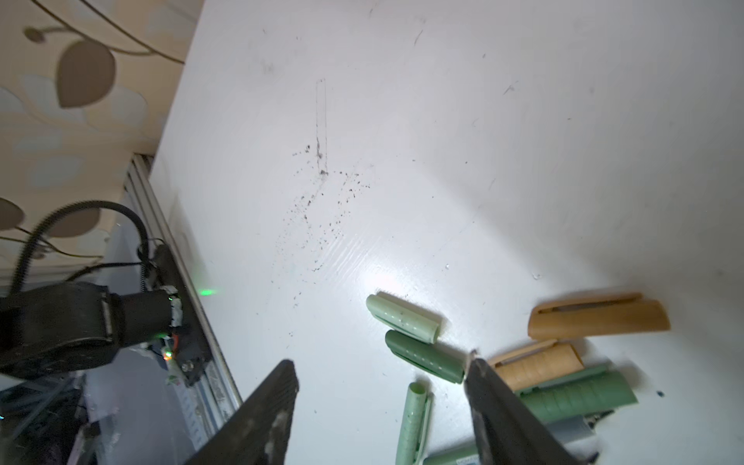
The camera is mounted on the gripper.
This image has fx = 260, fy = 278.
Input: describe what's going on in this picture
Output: two dark gripper fingers reach in over a white tabletop with a bunch of small green and tan cap-like pieces near the bottom. there are dark specks and smudges on the table. off to the left there's some black equipment with a cable and small glowing lights, in front of a patterned backdrop.
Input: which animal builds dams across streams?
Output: beavers build dams across streams.
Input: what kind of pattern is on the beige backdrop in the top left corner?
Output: leaf shapes and thin curving stems
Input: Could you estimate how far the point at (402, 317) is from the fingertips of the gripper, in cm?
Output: 9.6
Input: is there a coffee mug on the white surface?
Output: no, there's no mug on it.
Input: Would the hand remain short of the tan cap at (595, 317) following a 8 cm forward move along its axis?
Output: No.
